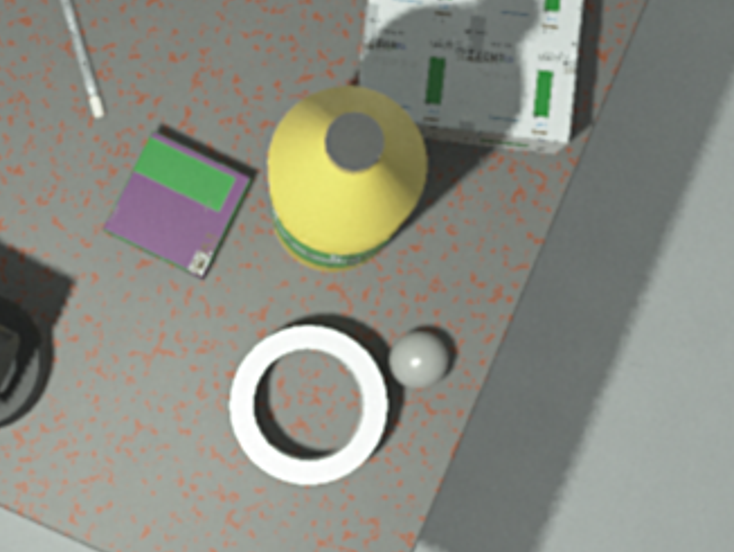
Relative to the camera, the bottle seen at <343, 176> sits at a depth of seventy-seven centimetres.
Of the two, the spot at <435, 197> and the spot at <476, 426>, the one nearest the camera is the spot at <435, 197>.
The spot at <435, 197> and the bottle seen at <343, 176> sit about thirty centimetres from each other.
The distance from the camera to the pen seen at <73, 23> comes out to one hundred four centimetres.
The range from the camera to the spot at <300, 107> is eighty-two centimetres.
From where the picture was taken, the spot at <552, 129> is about one hundred one centimetres away.
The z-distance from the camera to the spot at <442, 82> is one hundred one centimetres.
